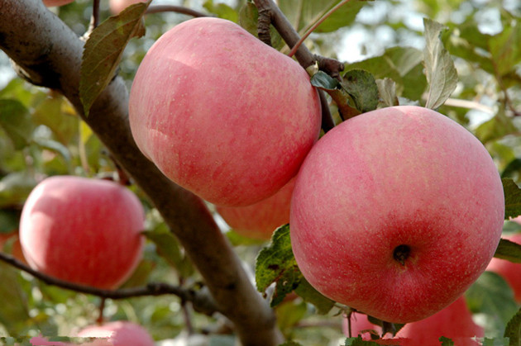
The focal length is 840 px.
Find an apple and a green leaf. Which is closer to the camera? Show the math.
Apple: at (396, 213), depth ≈ 30.5 cm
Green leaf: at (437, 66), depth ≈ 37.5 cm
Depths: 30.5 < 37.5
Answer: apple
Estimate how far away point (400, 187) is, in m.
0.305
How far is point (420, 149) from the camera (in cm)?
31.2
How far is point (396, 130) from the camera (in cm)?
31.8
